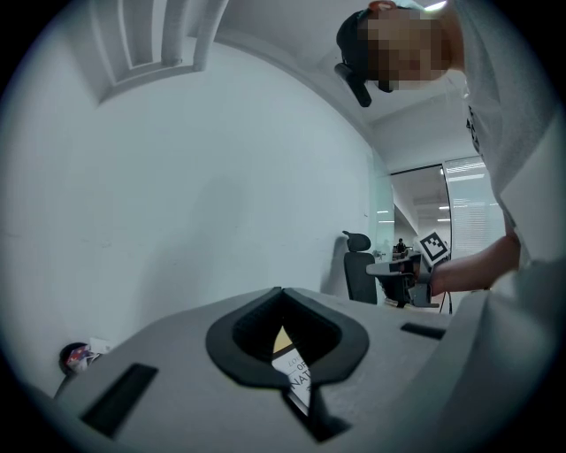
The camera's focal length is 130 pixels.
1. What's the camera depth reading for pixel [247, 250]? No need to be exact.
Roughly 66 cm from the viewpoint.
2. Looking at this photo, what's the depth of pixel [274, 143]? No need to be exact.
About 75 cm.
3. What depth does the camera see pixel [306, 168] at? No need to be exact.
The camera is 89 cm from pixel [306, 168].
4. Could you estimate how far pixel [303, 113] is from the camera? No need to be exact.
It's 90 cm away.
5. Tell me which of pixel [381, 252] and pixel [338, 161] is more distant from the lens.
Pixel [381, 252], by depth.
